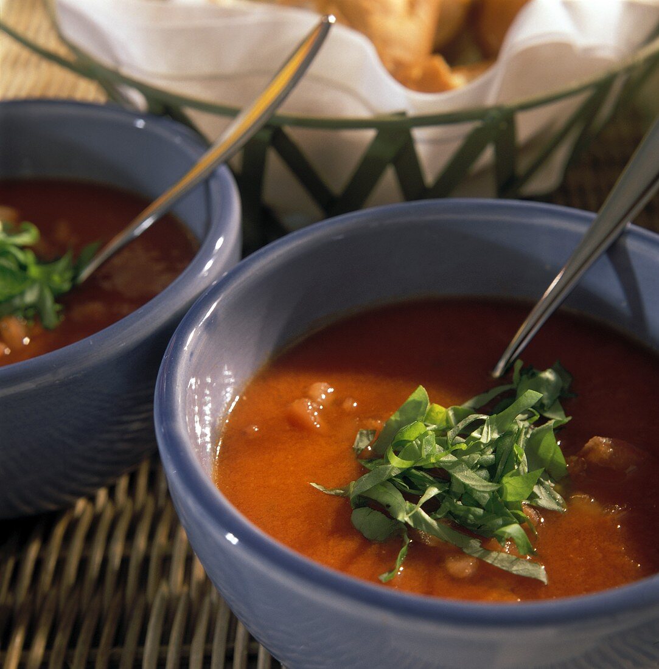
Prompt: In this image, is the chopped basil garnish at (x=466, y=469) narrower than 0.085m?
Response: Yes.

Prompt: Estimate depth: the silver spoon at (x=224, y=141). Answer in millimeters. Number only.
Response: 407

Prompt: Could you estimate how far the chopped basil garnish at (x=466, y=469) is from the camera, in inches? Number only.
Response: 12.5

